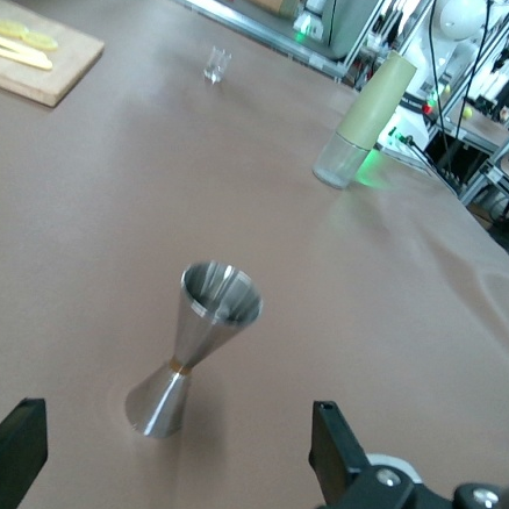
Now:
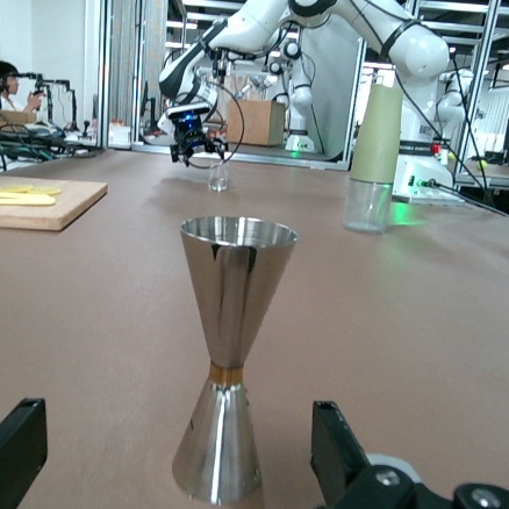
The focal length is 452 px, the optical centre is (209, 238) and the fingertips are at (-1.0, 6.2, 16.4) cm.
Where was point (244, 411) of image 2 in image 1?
[185, 390]
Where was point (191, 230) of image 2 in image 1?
[185, 280]
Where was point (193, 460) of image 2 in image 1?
[141, 406]
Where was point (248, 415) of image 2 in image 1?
[186, 390]
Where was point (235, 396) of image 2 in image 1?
[182, 382]
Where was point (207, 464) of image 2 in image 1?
[149, 412]
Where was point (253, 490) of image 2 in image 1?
[175, 432]
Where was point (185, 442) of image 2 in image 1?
[138, 392]
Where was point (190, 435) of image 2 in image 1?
[143, 390]
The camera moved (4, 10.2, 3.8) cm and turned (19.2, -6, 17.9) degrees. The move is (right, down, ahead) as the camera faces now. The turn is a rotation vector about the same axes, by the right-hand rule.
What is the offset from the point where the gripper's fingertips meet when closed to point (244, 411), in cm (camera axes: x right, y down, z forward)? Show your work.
In image 1: (185, 390)
Lens distortion: small
With the camera's turn undone = (185, 390) rotated by (-19.2, 6, -17.9) degrees = (317, 579)
Disparity in y = 579 - 411 = 168 px
Pixels from centre = 579 - 238 = 341 px
Depth = (focal length * move down - pixels from centre * move ahead) / disparity = (452 * 10.2 - 341 * 3.8) / 168 = (4610.4 - 1295.8) / 168 = 3314.6 / 168 = 19.7 cm
Right of the camera = (x - centre x) * depth / focal length = (244 - 209) * 19.7 / 452 = 1.5 cm
Down from the camera = (y - centre y) * depth / focal length = (411 - 238) * 19.7 / 452 = 7.5 cm
Offset = (right, down, depth) - fingertips = (1.5, 7.5, 19.7) - (-1.0, 6.2, 16.4) = (2.5, 1.3, 3.3) cm
Between the fingers? no
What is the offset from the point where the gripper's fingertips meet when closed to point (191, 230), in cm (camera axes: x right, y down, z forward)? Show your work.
In image 1: (185, 280)
Lens distortion: small
With the camera's turn undone = (185, 280) rotated by (-19.2, 6, -17.9) degrees = (273, 440)
Disparity in y = 440 - 230 = 210 px
Pixels from centre = 440 - 238 = 202 px
Depth = (focal length * move down - pixels from centre * move ahead) / disparity = (452 * 10.2 - 202 * 3.8) / 210 = (4610.4 - 767.6) / 210 = 3842.8 / 210 = 18.3 cm
Right of the camera = (x - centre x) * depth / focal length = (191 - 209) * 18.3 / 452 = -0.7 cm
Down from the camera = (y - centre y) * depth / focal length = (230 - 238) * 18.3 / 452 = -0.3 cm
Offset = (right, down, depth) - fingertips = (-0.7, -0.3, 18.3) - (-1.0, 6.2, 16.4) = (0.3, -6.5, 1.9) cm
Between the fingers? no
